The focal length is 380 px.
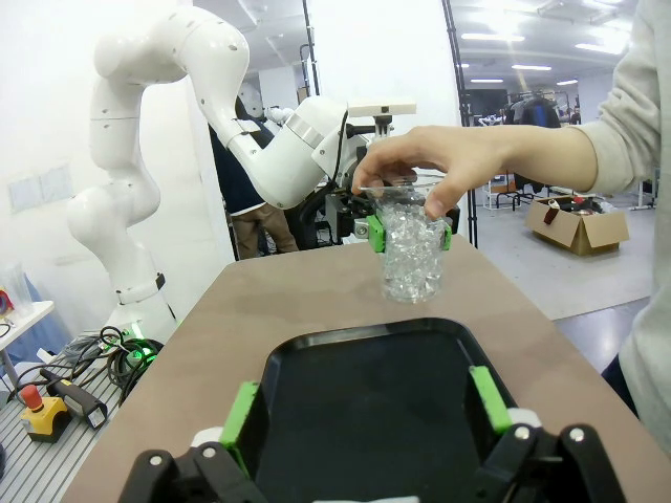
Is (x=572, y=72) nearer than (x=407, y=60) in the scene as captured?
No

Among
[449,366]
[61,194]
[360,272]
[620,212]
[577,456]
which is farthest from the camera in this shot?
[620,212]

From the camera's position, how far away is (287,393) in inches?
16.23

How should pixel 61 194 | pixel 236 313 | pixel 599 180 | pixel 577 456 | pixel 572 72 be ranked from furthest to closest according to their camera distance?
pixel 572 72
pixel 61 194
pixel 236 313
pixel 599 180
pixel 577 456

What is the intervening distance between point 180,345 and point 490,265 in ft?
1.830

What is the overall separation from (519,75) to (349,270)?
5.670m

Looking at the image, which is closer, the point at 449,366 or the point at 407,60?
the point at 449,366

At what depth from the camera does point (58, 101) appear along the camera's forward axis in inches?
61.55

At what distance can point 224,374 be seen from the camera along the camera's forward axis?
474 mm

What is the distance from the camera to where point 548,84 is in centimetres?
481.0

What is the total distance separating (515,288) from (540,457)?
0.534 meters

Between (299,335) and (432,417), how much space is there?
0.223 meters

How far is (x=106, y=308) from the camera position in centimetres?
199.1

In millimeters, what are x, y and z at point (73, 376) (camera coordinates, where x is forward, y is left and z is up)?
(663, 541, -240)

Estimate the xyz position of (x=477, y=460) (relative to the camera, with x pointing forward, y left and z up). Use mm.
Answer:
(263, -119, -158)

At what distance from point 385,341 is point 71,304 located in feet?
7.304

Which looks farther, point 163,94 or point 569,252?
point 569,252

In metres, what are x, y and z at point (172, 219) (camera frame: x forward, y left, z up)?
(1.756, 0.764, 0.215)

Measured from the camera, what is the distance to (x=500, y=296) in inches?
21.46

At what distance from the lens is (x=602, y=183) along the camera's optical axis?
12.87 inches

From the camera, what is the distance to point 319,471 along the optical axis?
29.5 cm

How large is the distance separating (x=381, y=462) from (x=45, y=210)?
7.473ft

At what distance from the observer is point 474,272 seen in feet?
2.117
